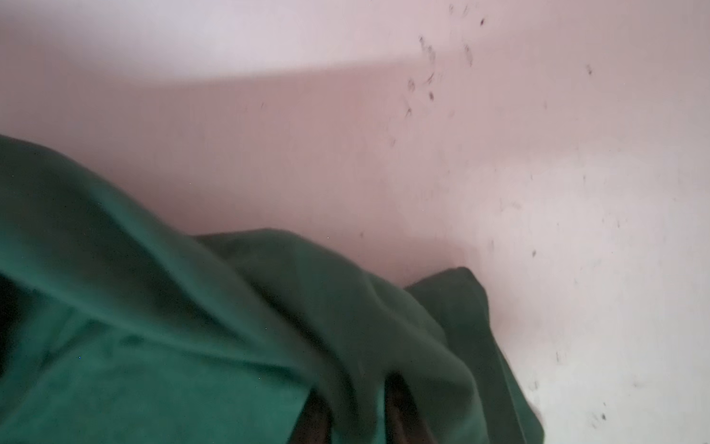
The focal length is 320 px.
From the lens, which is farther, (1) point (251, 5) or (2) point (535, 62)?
(1) point (251, 5)

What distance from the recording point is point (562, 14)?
0.640 ft

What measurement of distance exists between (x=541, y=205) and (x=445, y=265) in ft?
0.223

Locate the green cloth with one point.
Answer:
(113, 369)

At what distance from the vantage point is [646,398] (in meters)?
0.192

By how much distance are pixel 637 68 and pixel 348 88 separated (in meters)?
0.176

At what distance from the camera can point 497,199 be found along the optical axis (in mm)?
200

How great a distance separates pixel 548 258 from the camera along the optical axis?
7.75 inches

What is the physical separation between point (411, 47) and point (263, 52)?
3.96 inches

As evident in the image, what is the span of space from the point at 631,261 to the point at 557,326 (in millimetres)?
56

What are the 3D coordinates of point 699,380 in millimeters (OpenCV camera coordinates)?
(198, 85, 188)

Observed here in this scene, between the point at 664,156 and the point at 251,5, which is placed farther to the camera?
the point at 251,5

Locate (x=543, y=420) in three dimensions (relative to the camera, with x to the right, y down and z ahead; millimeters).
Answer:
(114, 113, 200)

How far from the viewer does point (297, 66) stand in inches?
8.42

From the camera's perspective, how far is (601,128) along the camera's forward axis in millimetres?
192

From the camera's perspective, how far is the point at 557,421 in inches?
7.82

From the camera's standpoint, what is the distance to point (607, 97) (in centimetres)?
19.2

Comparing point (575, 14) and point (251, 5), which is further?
point (251, 5)
